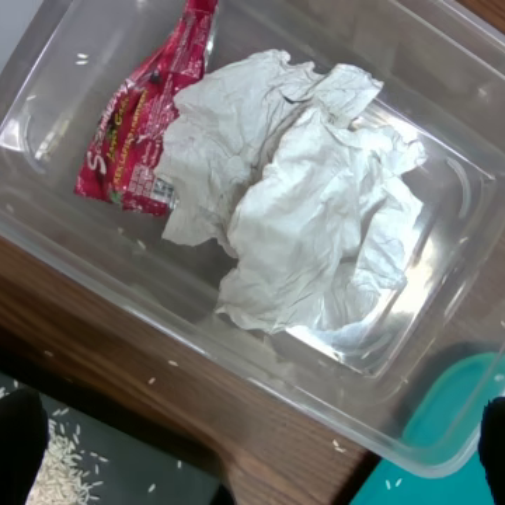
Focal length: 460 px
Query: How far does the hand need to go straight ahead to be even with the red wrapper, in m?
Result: 0.18
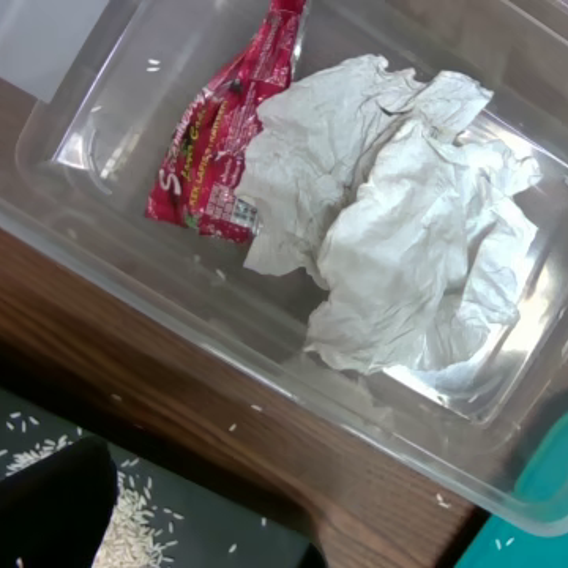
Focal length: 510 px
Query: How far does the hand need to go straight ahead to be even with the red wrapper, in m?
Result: 0.18
